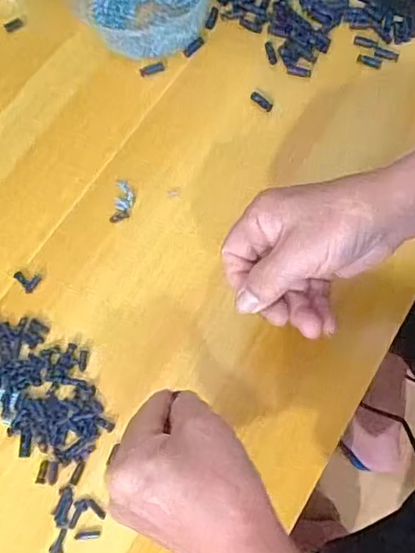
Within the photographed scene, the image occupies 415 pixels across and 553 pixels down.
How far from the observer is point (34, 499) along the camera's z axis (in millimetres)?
414

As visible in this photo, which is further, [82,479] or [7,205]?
[7,205]

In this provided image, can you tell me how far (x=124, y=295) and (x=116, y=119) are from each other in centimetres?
17.2

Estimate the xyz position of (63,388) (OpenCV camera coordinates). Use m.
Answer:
(-0.110, 0.087, 0.439)

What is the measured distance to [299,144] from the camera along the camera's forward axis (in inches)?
19.78

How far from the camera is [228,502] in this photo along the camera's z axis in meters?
0.273

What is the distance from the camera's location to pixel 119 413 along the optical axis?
427 mm

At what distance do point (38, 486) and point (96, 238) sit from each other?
0.656ft

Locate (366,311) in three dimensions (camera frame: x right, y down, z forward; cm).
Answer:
(12.4, 2.7, 42.0)

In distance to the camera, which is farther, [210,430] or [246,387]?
[246,387]

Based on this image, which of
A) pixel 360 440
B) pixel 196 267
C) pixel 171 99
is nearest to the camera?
pixel 196 267

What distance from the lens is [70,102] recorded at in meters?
0.535

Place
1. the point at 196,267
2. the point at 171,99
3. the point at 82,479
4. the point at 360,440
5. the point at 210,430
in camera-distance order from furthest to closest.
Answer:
1. the point at 360,440
2. the point at 171,99
3. the point at 196,267
4. the point at 82,479
5. the point at 210,430

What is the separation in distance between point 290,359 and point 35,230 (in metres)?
0.245

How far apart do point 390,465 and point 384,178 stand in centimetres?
60.1

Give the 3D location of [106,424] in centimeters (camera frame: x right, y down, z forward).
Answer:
(-7.6, 11.2, 42.3)

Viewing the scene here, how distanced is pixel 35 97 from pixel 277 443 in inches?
15.27

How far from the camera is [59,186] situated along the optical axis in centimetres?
50.7

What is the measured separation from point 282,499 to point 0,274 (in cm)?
29.3

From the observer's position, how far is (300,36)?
53.0cm

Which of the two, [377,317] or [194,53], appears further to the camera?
[194,53]

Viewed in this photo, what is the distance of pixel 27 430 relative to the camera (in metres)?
0.431

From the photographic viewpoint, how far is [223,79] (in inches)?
20.69
